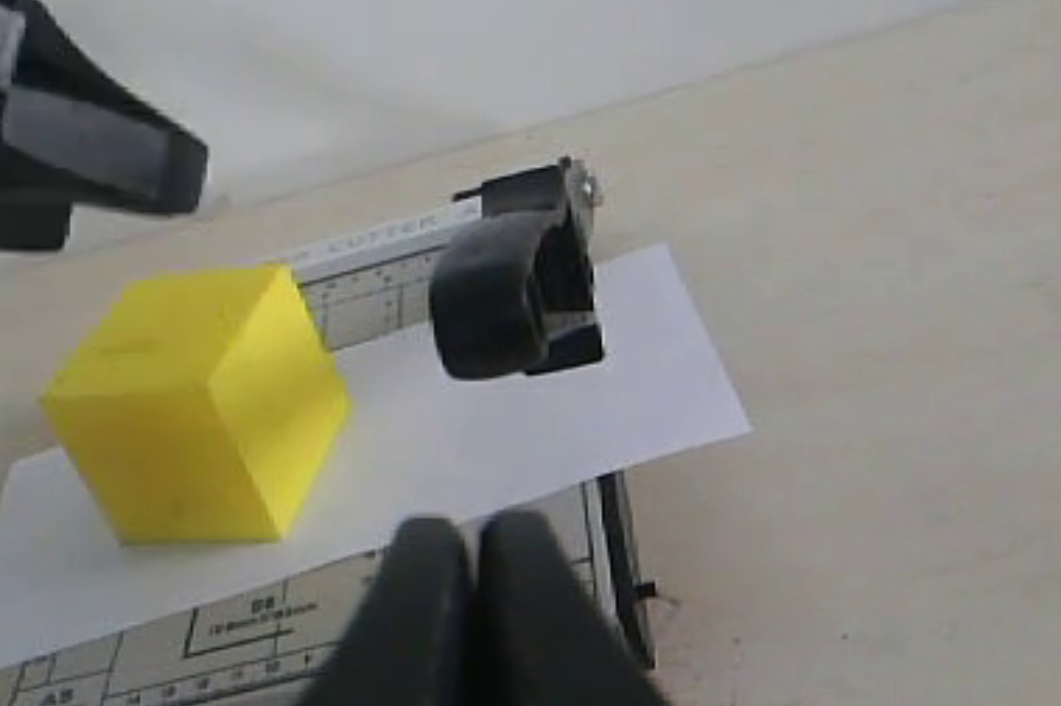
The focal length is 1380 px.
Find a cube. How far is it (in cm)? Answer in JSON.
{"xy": [197, 413], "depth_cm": 39.8}
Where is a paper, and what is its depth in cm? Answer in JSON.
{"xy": [435, 444], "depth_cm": 43.7}
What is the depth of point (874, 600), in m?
0.379
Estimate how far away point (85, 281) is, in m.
0.707
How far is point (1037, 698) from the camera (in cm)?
33.9
